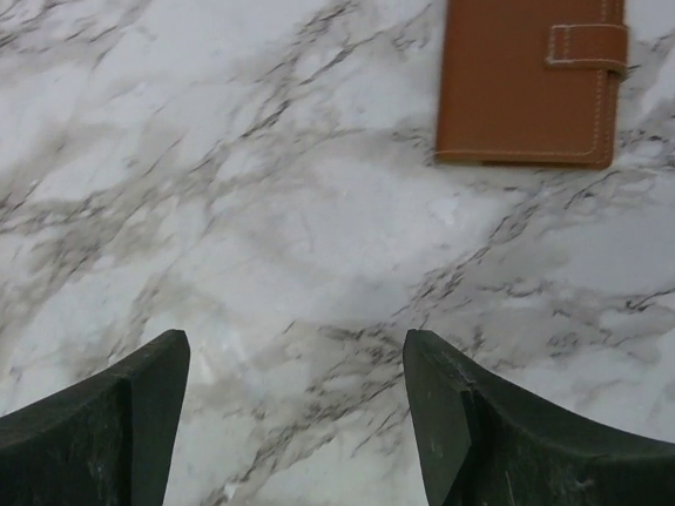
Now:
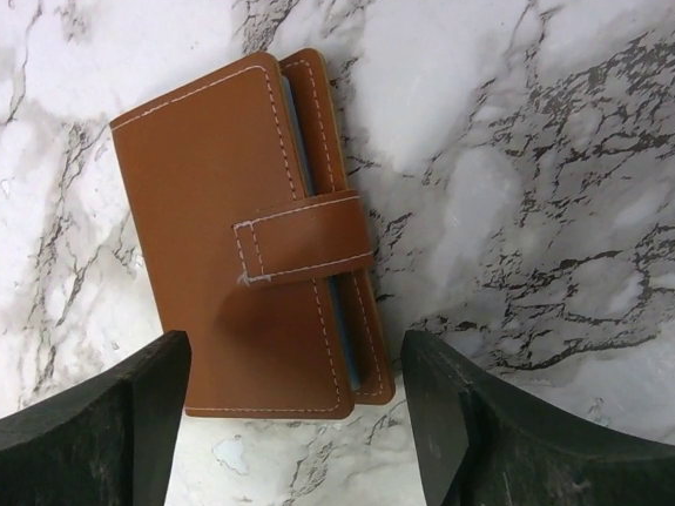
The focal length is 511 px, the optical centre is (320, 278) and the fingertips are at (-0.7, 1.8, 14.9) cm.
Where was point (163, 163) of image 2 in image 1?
out of view
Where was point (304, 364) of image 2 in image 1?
[574, 122]
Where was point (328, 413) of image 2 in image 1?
[580, 158]
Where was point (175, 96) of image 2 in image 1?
out of view
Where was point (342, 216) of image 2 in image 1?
[622, 38]
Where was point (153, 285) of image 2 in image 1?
[444, 62]
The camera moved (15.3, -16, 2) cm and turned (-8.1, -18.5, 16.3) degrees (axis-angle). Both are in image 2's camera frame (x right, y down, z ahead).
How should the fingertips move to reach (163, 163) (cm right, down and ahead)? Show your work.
Match in image 1: out of view, so can't triangulate
Depth by eye ≈ 15.9 cm
Right of the camera = (x - centre x) × depth / focal length = (163 - 320) × 15.9 / 511 = -4.9 cm
Down from the camera = (y - centre y) × depth / focal length = (163 - 278) × 15.9 / 511 = -3.6 cm
From the fingertips = (right, down, depth) - fingertips = (-4.9, -3.6, 15.9) - (-0.7, 1.8, 14.9) = (-4.2, -5.4, 1.0) cm
Between the fingers? no
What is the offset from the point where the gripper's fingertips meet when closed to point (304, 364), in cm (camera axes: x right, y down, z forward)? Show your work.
Match in image 1: (574, 122)
Lens distortion: small
Corrected for the turn = (574, 122) rotated by (8.1, 18.5, -16.3) degrees = (767, -131)
Parallax in y = -131 - 364 = -495 px
Pixels from centre = -131 - 278 = -409 px
Depth = (focal length × move down - pixels from centre × move ahead) / parallax = (511 × (-16) - (-409) × 2) / (-495) = (-8176 - (-818)) / (-495) = -7358 / (-495) = 14.9 cm
Right of the camera = (x - centre x) × depth / focal length = (304 - 320) × 14.9 / 511 = -0.5 cm
Down from the camera = (y - centre y) × depth / focal length = (364 - 278) × 14.9 / 511 = 2.5 cm
From the fingertips = (right, down, depth) - fingertips = (-0.5, 2.5, 14.9) - (-0.7, 1.8, 14.9) = (0.2, 0.7, 0.0) cm
Between the fingers? yes
